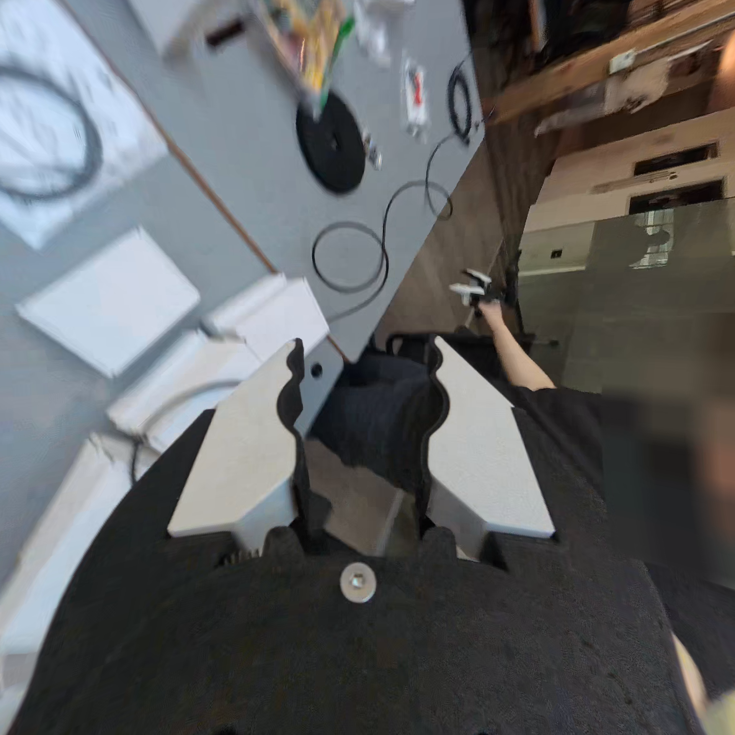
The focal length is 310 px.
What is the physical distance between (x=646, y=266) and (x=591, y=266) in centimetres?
45.9

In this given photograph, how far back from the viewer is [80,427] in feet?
1.331

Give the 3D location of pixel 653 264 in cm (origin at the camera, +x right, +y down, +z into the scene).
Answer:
(258.4, -92.8, 278.5)

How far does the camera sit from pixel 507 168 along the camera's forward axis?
373.6 centimetres

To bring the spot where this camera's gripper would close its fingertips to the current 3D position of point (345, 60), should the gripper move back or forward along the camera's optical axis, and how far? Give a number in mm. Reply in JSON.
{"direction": "forward", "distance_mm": 527}

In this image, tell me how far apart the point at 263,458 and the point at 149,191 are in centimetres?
53.4

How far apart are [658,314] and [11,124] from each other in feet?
11.605

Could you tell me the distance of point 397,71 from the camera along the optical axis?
32.11 inches

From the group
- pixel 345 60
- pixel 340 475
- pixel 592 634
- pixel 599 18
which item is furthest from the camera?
pixel 599 18

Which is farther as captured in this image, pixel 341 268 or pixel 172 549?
pixel 341 268

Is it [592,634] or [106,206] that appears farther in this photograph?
[106,206]

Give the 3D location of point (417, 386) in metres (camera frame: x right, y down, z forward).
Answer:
(0.131, 0.048, 0.805)

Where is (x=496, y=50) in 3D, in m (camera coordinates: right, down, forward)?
(1.313, -3.229, 3.143)

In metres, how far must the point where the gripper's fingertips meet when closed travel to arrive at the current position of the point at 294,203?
0.581

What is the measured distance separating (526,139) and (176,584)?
570.6 centimetres

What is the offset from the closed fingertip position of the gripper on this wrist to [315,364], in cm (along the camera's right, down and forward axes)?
(-11.8, 0.7, 54.9)

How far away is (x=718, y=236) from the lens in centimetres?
263.8

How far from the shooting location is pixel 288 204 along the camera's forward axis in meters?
0.610

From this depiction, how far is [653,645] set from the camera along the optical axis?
46mm

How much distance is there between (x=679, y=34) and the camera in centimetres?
207.3

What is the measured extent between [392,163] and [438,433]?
37.55 inches

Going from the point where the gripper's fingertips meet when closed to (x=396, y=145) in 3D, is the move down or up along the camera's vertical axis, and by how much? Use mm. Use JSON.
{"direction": "up", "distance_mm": 596}

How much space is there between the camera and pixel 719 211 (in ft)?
8.990

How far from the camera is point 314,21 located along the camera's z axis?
1.666 ft

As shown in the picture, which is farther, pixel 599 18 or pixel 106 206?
pixel 599 18

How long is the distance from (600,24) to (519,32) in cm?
71.4

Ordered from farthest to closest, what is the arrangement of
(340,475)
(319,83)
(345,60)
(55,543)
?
(340,475) → (345,60) → (319,83) → (55,543)
